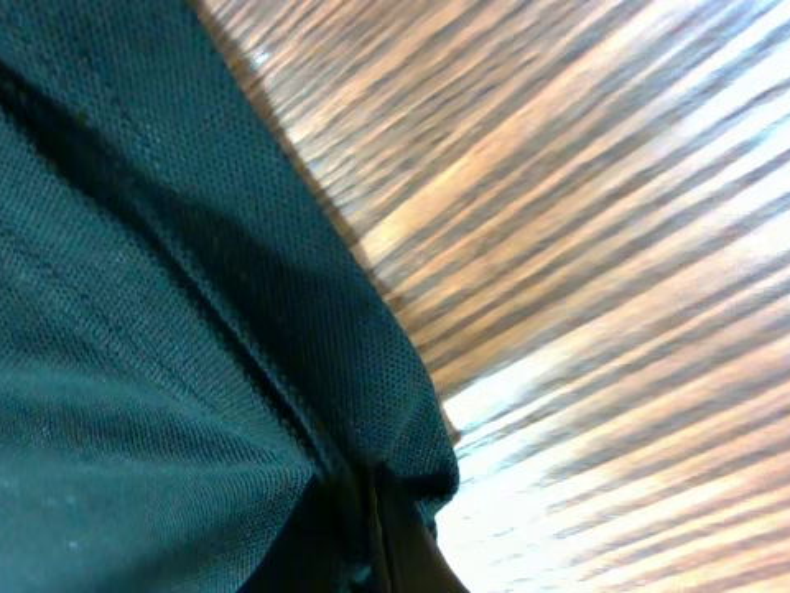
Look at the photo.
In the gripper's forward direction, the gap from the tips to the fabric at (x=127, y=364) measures 0.005 m.
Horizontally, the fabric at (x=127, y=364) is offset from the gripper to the left.
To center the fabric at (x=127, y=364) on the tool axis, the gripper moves 0.038 m left and 0.023 m up.
